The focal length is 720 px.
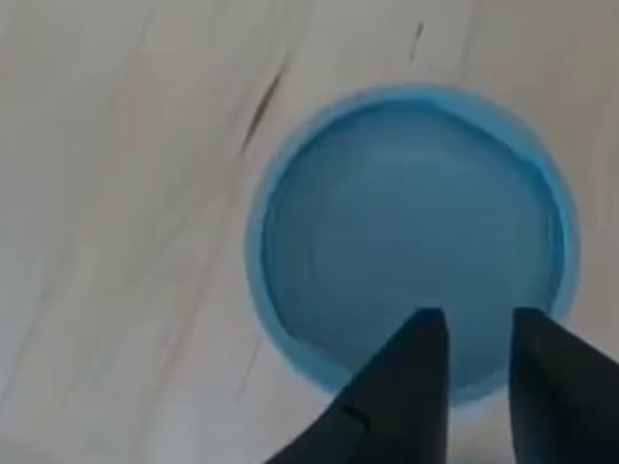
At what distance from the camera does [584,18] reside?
220 mm

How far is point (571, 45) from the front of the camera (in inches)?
8.65

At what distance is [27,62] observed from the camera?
23.8 centimetres

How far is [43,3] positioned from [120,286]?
0.09m

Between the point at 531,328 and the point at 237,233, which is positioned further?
the point at 237,233

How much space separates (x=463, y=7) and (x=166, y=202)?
0.11 m

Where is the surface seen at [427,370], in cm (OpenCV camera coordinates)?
(1.4, 1.6, 8.4)

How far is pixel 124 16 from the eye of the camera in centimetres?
23.6

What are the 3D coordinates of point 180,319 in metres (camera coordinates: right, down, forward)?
(-0.039, 0.027, 0.228)

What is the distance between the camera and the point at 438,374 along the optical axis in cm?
8.2

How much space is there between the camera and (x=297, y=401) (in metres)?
0.22

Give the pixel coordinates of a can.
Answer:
(405,248)

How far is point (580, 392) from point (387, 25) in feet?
0.57

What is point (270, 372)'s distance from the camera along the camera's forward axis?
223 millimetres

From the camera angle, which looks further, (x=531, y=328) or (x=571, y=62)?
(x=571, y=62)

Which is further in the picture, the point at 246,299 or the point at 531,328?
the point at 246,299

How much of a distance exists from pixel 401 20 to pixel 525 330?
15.2cm

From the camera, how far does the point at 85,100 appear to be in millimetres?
235
